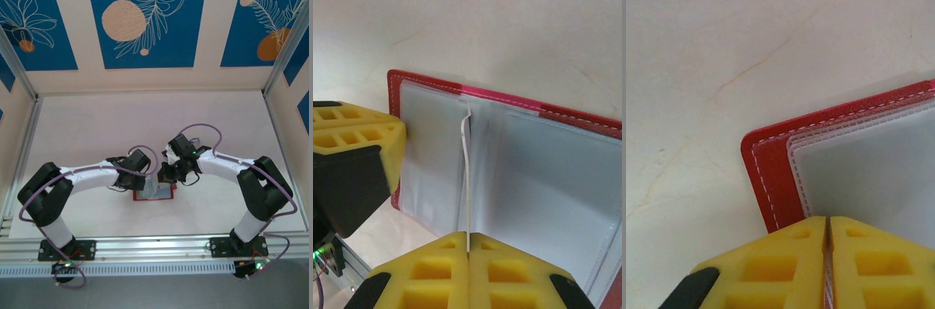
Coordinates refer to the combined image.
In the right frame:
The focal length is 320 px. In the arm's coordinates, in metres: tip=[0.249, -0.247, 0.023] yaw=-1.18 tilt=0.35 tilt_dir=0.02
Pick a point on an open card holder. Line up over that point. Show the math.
Open card holder: pixel (888, 170)
Going straight down, the gripper lands at: (825, 224)
Gap right in the image ≈ 0.019 m
Gap up in the image ≈ 0.017 m
Image right, in the arm's axes = (cos(yaw), sin(yaw)) = (cos(-1.18), sin(-1.18)) = (0.381, -0.925)
Image up, in the arm's axes = (-sin(yaw), cos(yaw)) = (0.925, 0.381)
Move = gap right × image right + gap up × image up = 0.019 × (0.381, -0.925) + 0.017 × (0.925, 0.381) = (0.023, -0.011) m
Goal = tip + move = (0.249, -0.247) + (0.023, -0.011) = (0.272, -0.258) m
Distance to move = √(0.023² + (-0.011)²) = 0.025 m
Lined up before moving (within 0.02 m)? 0.025 ≥ 0.02, so no
